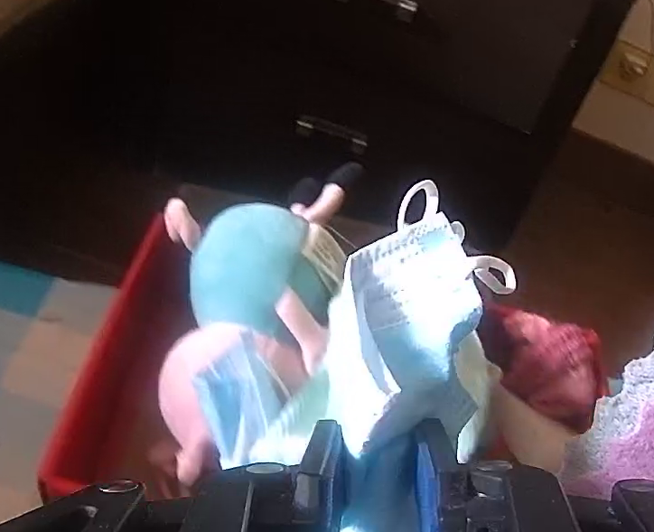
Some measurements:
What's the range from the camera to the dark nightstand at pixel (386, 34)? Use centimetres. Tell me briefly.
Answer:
The camera is separated from the dark nightstand at pixel (386, 34) by 73.7 cm.
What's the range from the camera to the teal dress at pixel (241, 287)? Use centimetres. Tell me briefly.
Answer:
The camera is separated from the teal dress at pixel (241, 287) by 32.5 cm.
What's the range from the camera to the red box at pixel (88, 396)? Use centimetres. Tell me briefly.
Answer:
The camera is separated from the red box at pixel (88, 396) by 30.0 cm.
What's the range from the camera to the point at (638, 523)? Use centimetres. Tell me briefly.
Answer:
The camera is separated from the point at (638, 523) by 7.9 cm.
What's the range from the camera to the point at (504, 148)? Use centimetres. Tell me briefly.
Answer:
The camera is separated from the point at (504, 148) by 80.5 cm.
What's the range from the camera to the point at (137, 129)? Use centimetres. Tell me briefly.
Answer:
The camera is separated from the point at (137, 129) by 88.8 cm.
